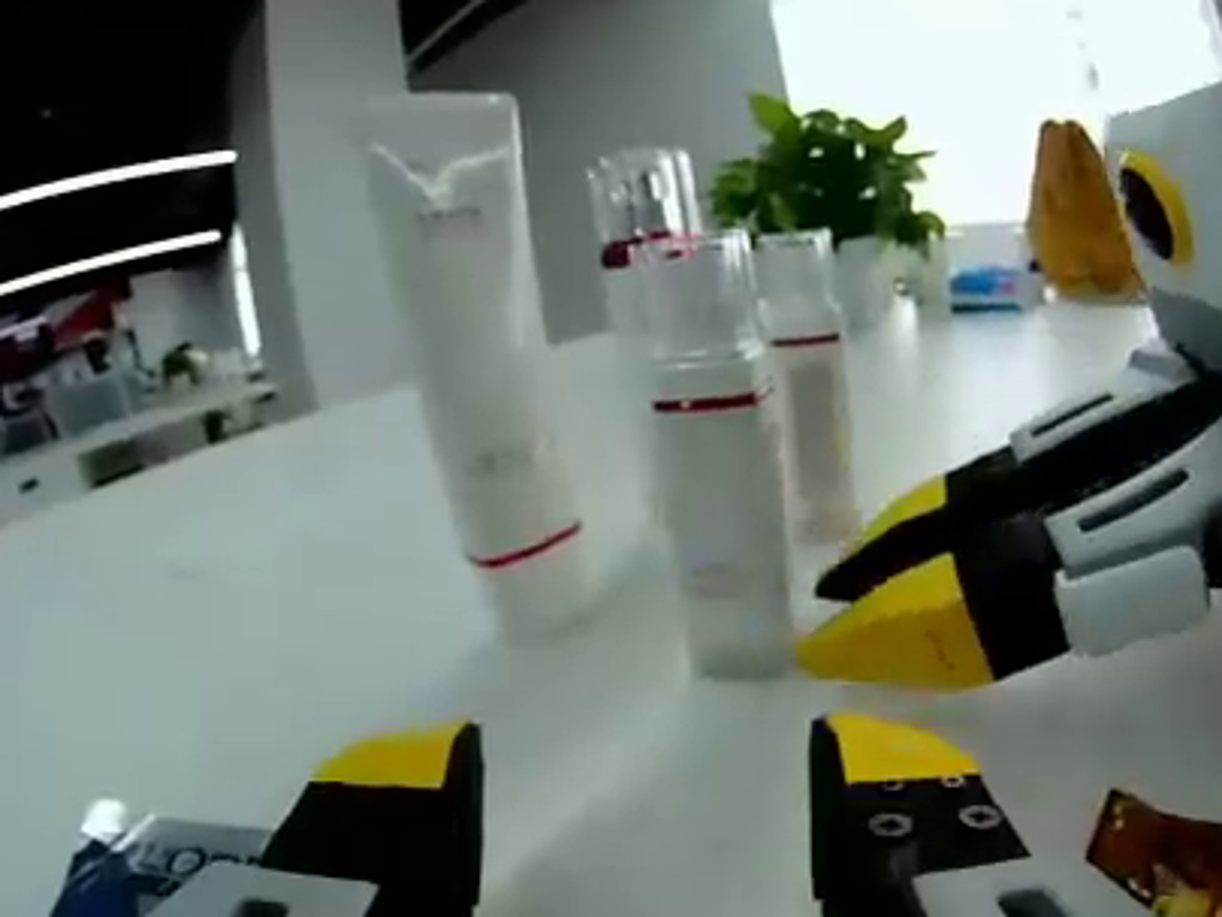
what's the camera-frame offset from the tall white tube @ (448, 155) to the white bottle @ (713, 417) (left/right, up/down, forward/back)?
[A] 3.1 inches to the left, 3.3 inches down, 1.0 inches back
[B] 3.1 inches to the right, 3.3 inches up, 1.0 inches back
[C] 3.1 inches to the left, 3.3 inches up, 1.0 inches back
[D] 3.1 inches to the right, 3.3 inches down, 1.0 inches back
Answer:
D
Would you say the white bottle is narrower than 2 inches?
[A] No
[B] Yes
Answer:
B
